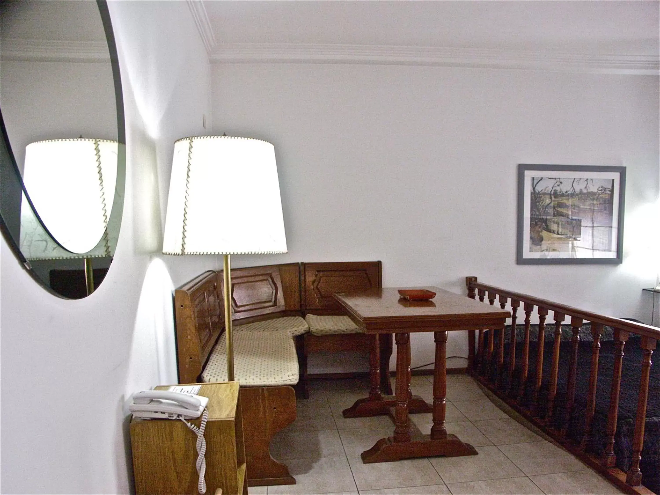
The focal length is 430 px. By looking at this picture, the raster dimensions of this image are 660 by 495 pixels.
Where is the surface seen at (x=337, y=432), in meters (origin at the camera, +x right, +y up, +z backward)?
(0.05, -1.22, -2.81)

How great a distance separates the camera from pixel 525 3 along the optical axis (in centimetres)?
301

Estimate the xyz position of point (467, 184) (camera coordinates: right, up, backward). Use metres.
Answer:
(1.29, 0.59, -3.98)

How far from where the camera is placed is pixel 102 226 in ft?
4.08

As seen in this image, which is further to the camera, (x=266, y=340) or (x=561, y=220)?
(x=561, y=220)

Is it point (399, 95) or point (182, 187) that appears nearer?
point (182, 187)

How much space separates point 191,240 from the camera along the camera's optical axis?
162cm

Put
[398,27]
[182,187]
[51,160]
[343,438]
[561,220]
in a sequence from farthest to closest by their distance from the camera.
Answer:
[561,220] > [398,27] > [343,438] > [182,187] > [51,160]

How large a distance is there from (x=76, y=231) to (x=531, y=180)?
392cm

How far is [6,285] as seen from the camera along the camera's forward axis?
2.74 feet

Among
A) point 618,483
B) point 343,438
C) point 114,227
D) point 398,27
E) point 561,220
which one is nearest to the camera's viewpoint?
point 114,227

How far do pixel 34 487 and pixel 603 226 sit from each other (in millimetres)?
4652

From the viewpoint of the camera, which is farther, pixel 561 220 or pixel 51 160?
pixel 561 220

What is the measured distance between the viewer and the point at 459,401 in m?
3.32

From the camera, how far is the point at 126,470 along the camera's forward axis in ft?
4.54

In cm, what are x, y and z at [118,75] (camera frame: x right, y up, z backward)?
(-70, 57, -141)

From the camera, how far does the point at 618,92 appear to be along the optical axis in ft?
13.4

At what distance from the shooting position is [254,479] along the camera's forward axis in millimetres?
2219

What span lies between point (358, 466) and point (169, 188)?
1.81m

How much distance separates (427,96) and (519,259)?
1.77 meters

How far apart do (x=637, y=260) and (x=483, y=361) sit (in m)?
1.97

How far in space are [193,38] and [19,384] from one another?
2.76 m

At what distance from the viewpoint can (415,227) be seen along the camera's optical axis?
13.0ft
